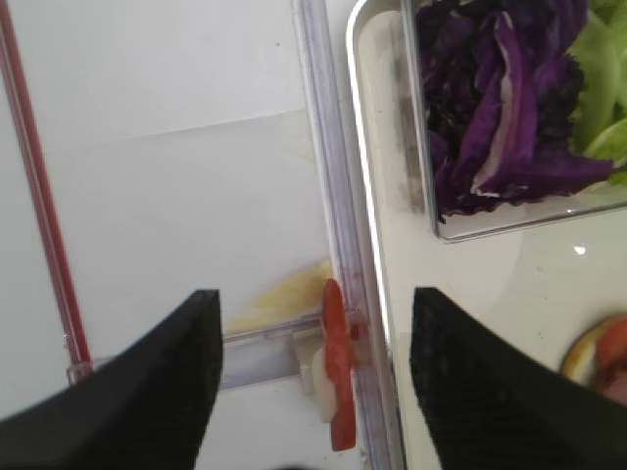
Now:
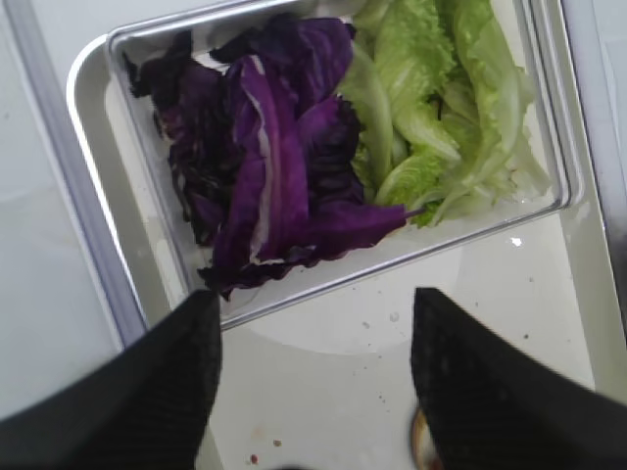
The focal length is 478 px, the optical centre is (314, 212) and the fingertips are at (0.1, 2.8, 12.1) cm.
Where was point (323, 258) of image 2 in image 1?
[527, 200]
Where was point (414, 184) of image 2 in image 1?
[623, 144]
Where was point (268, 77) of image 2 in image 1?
[516, 32]
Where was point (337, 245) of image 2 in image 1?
[545, 189]
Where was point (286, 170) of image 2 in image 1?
[522, 115]
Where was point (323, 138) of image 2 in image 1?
[553, 91]
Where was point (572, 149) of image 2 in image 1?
out of view
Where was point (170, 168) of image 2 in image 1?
[424, 102]
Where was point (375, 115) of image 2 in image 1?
[603, 75]
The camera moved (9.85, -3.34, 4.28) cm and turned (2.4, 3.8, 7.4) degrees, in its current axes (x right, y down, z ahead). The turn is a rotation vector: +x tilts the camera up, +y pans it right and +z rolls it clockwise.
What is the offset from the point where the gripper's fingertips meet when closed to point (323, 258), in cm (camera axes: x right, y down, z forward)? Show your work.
Same point in image 1: (527, 200)
Lens distortion: small
Corrected for the turn = (527, 200) rotated by (-2.4, -3.8, -7.4) degrees = (488, 195)
Shift in x = 488 − 323 = 165 px
Pixels from centre = 488 − 314 = 174 px
Depth = (focal length × move right − pixels from centre × move ahead) ÷ shift = (478 × 9.85 − 174 × 4.28) ÷ 165 = (4708.3 − 744.72) ÷ 165 = 3963.58 ÷ 165 = 24.0 cm
Right of the camera = (x − centre x) × depth ÷ focal length = (323 − 314) × 24.0 ÷ 478 = 0.5 cm
Down from the camera = (y − centre y) × depth ÷ focal length = (258 − 212) × 24.0 ÷ 478 = 2.3 cm
Offset = (right, down, depth) − fingertips = (0.5, 2.3, 24.0) − (0.1, 2.8, 12.1) = (0.4, -0.5, 11.9) cm
Between the fingers? no
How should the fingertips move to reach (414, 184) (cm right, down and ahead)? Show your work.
Same point in image 1: (623, 144)
Lens distortion: small
Corrected for the turn = (623, 144) rotated by (-2.4, -3.8, -7.4) degrees = (569, 131)
Shift in x = 569 − 414 = 155 px
Pixels from centre = 569 − 314 = 255 px
Depth = (focal length × move right − pixels from centre × move ahead) ÷ shift = (478 × 9.85 − 255 × 4.28) ÷ 155 = (4708.3 − 1091.4) ÷ 155 = 3616.9 ÷ 155 = 23.3 cm
Right of the camera = (x − centre x) × depth ÷ focal length = (414 − 314) × 23.3 ÷ 478 = 4.9 cm
Down from the camera = (y − centre y) × depth ÷ focal length = (184 − 212) × 23.3 ÷ 478 = -1.4 cm
Offset = (right, down, depth) − fingertips = (4.9, -1.4, 23.3) − (0.1, 2.8, 12.1) = (4.8, -4.2, 11.2) cm
Between the fingers? no
